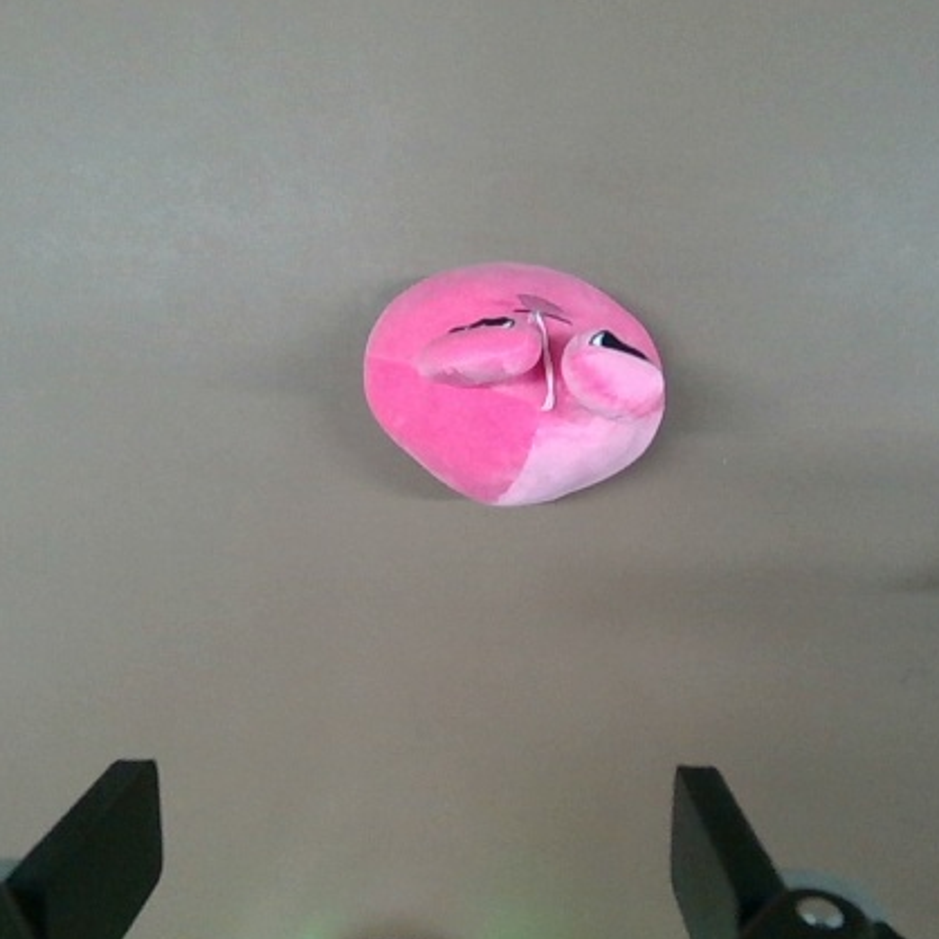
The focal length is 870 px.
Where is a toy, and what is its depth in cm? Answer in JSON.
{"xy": [513, 376], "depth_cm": 44.2}
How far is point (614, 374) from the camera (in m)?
0.436
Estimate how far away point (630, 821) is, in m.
0.673
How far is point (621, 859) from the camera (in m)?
0.680
